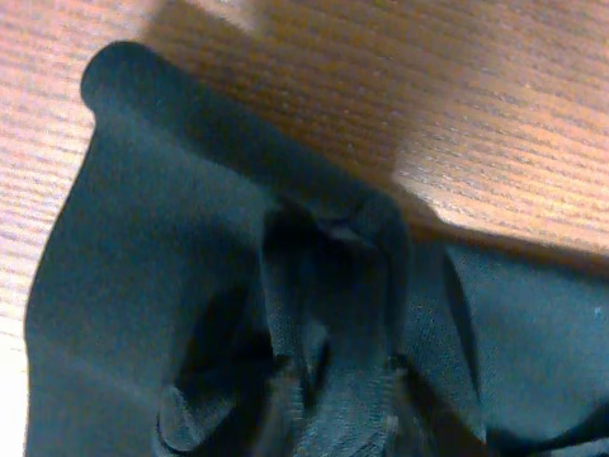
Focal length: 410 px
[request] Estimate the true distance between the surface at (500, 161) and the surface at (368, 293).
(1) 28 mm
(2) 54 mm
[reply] 2
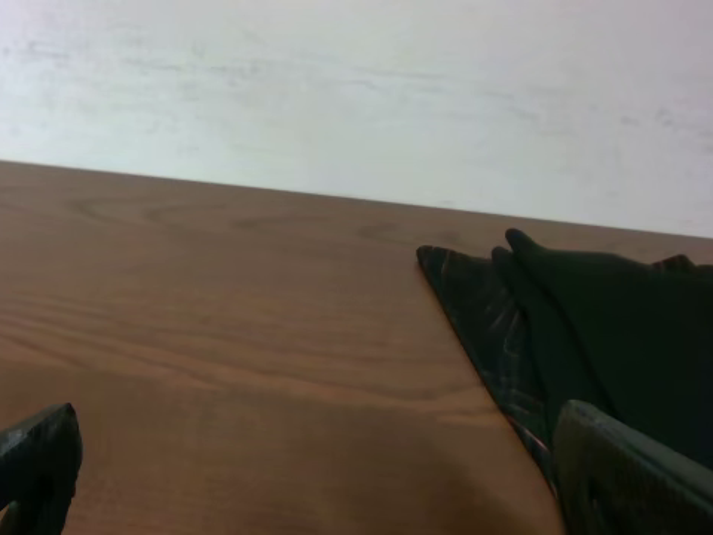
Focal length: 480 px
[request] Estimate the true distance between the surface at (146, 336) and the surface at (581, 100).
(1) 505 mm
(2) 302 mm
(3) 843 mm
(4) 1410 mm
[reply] 1
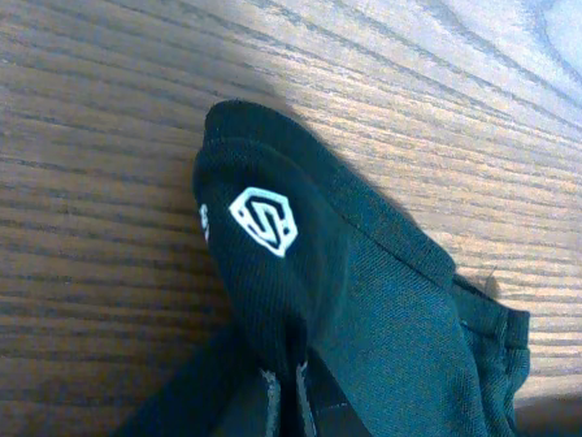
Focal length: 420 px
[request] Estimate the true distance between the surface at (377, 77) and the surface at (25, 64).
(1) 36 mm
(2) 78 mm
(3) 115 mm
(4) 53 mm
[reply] 3
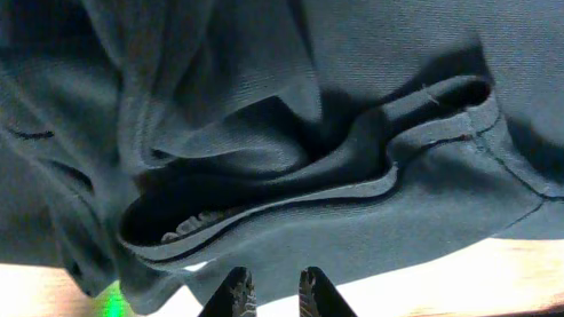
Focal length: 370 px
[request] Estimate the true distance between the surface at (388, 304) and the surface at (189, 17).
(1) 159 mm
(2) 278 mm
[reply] 2
